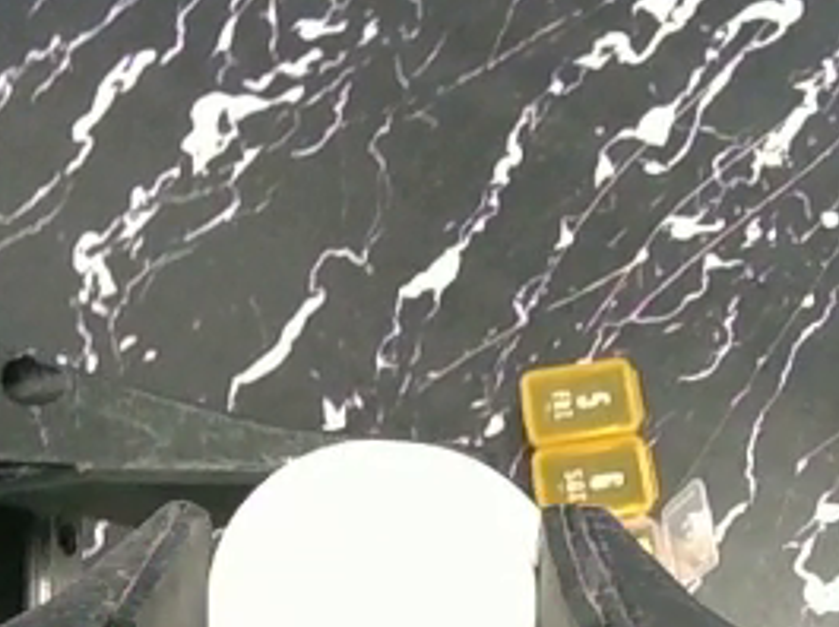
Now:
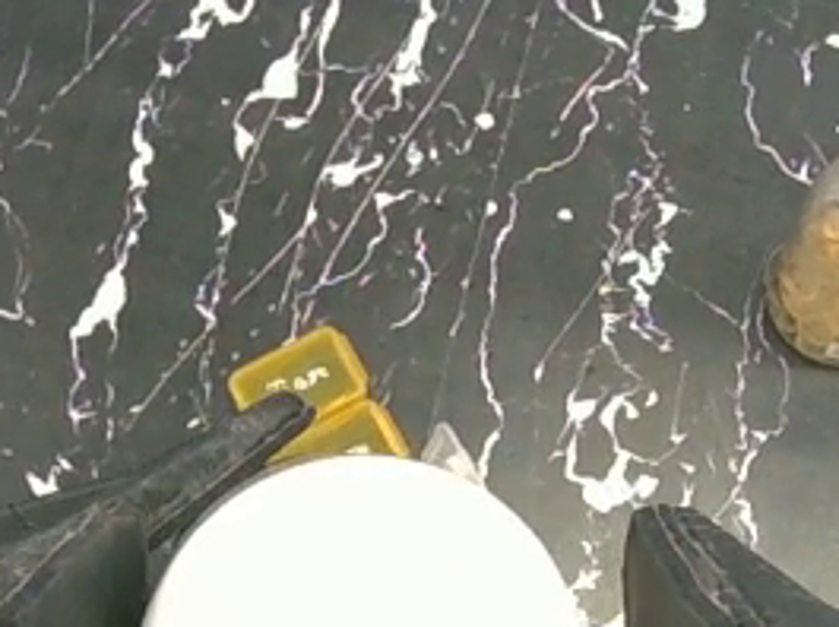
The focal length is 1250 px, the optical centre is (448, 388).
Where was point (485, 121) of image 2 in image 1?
[830, 220]
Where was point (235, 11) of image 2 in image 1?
[635, 52]
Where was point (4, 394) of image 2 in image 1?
[328, 325]
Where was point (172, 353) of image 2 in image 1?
[479, 336]
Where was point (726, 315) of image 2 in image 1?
out of view
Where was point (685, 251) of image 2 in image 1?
out of view
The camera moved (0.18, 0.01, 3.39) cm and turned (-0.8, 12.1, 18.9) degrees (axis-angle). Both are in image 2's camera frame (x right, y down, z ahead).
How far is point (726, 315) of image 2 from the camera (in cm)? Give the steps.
In image 1: out of view, so can't triangulate
Depth ≈ 43.5 cm
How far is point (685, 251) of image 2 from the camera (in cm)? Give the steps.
In image 1: out of view, so can't triangulate
Depth ≈ 44.3 cm
